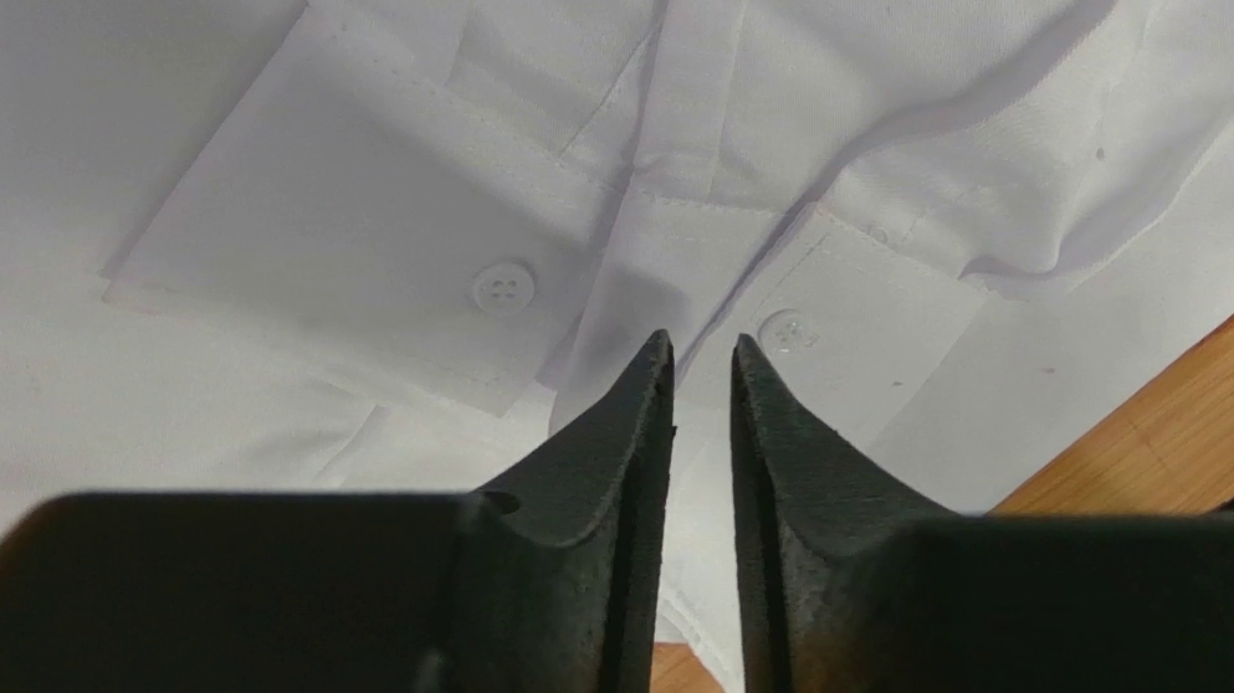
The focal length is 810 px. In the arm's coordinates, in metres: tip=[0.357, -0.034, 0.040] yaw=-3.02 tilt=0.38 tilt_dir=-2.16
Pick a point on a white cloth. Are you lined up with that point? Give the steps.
White cloth: pixel (928, 80)
Where the gripper would land: (674, 284)
Gap right in the image ~ 0.051 m
Gap up in the image ~ 0.040 m
Image right, in the arm's axes = (cos(yaw), sin(yaw)) = (cos(-3.02), sin(-3.02)) = (-0.993, -0.121)
Image up, in the arm's axes = (-sin(yaw), cos(yaw)) = (0.121, -0.993)
Move = gap right * image right + gap up * image up = 0.051 * (-0.993, -0.121) + 0.040 * (0.121, -0.993) = (-0.046, -0.046) m
Target = tip + move = (0.357, -0.034) + (-0.046, -0.046) = (0.311, -0.080) m
Length of the move = sqrt((-0.046)**2 + (-0.046)**2) = 0.065 m
Lined up (within 0.02 m)? 0.065 >= 0.02, so no
